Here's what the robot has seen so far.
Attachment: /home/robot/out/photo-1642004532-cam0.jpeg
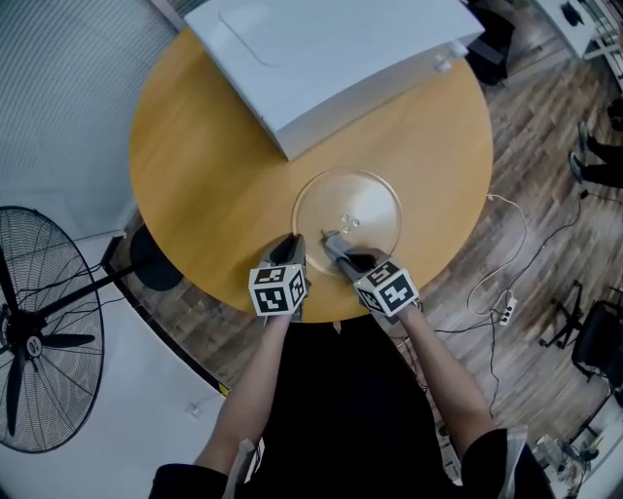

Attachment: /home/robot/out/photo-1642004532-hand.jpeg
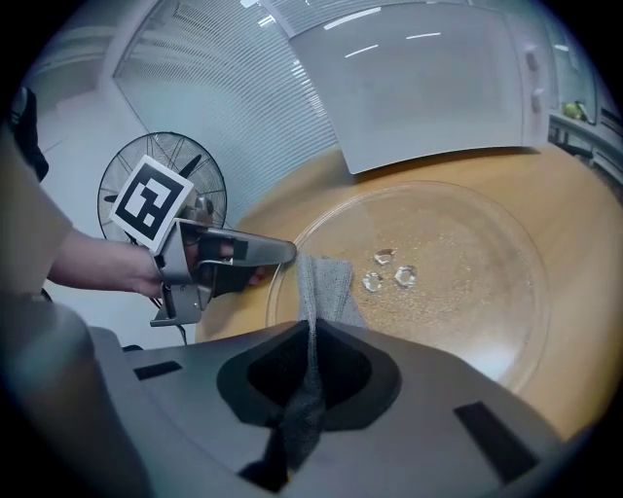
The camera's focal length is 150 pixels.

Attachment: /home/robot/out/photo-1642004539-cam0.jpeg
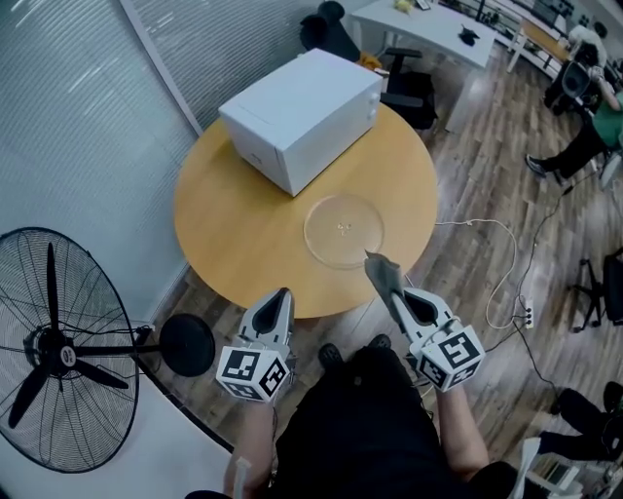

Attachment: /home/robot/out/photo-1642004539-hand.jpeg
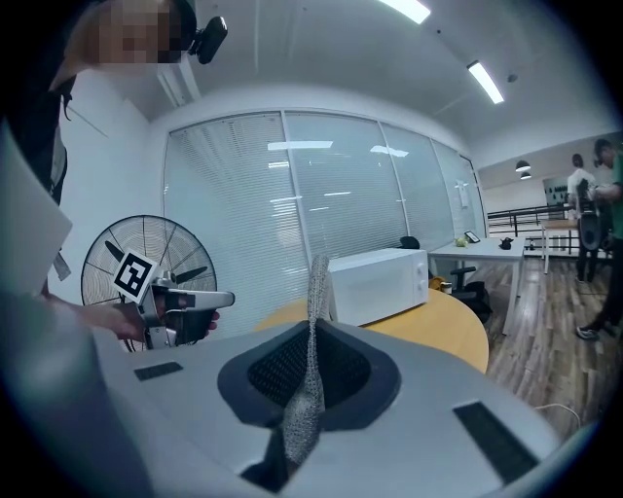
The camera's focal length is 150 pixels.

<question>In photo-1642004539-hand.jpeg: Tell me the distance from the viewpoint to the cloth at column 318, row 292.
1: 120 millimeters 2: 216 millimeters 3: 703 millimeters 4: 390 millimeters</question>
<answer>1</answer>
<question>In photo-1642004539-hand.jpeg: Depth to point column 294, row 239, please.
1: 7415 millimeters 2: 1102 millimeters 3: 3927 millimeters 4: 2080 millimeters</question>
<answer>2</answer>
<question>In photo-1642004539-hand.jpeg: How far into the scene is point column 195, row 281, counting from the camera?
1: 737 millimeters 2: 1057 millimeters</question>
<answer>1</answer>
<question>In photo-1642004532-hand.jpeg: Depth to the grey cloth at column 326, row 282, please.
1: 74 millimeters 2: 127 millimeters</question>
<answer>2</answer>
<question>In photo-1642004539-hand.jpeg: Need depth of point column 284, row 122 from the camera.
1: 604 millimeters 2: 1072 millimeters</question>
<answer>2</answer>
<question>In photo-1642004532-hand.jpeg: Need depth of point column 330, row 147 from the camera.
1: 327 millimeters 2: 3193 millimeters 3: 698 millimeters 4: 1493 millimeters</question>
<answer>3</answer>
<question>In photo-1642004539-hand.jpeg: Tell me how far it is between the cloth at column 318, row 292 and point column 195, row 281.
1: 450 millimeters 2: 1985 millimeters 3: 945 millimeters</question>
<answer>3</answer>
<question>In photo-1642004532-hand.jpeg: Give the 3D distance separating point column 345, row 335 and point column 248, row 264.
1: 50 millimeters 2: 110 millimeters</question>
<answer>2</answer>
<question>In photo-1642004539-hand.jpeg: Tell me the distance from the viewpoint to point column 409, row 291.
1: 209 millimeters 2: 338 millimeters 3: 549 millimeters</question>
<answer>3</answer>
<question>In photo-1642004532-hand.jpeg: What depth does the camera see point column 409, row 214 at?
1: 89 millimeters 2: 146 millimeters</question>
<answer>2</answer>
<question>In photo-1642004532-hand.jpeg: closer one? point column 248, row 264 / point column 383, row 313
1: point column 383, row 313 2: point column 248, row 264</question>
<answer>1</answer>
